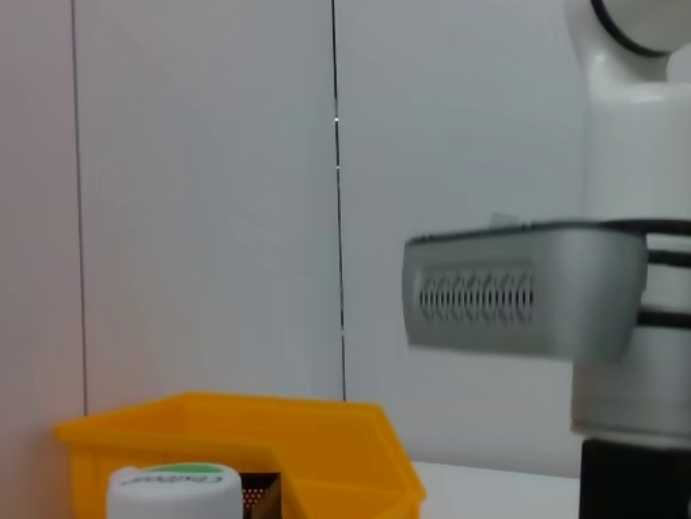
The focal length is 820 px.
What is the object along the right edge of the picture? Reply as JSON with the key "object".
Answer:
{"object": "robot arm"}
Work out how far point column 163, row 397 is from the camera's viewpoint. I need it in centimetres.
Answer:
roughly 69.5 centimeters
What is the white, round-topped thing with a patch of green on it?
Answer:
A white cap or lid
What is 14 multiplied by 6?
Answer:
14 multiplied by 6 is 84.
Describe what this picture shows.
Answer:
A white and grey robot arm with a camera-like device stands near a yellow plastic bin and a white-capped container, in front of pale wall panels.
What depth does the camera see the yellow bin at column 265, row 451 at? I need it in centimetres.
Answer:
roughly 48.4 centimeters
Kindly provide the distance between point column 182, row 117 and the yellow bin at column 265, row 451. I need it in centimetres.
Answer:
roughly 34.9 centimeters
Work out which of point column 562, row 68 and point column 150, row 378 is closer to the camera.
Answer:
point column 150, row 378
